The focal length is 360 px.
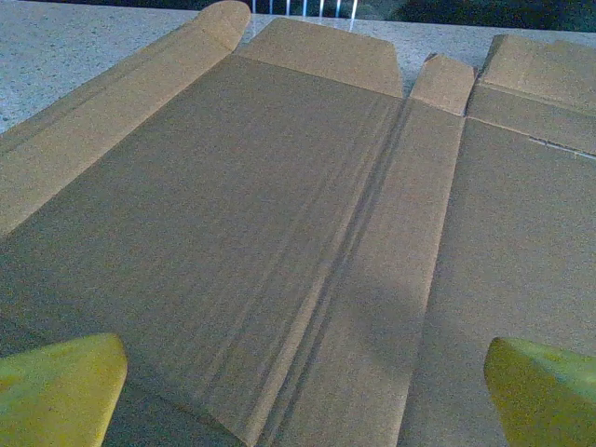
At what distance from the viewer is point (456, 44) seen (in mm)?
383

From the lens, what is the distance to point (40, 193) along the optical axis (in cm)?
21.1

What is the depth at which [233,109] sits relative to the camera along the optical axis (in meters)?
0.277

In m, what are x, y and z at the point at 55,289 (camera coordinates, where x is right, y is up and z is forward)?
(-0.117, -0.032, 0.173)

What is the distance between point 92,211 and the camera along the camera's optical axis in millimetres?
205

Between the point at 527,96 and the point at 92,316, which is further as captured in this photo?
the point at 527,96

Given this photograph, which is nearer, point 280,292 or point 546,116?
point 280,292

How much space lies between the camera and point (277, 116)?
0.904ft

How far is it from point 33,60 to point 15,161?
131 mm

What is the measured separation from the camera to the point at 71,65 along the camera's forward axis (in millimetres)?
301

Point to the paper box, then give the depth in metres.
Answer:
(279, 214), 0.214 metres

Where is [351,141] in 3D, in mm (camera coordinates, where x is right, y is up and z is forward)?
(39, 60, 264)

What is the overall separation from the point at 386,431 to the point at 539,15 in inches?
19.38

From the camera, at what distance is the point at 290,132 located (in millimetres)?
264

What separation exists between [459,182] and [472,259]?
0.063 meters

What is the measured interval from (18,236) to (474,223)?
0.849ft

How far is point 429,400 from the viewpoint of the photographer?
6.04 inches

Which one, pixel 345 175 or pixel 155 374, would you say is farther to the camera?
pixel 345 175
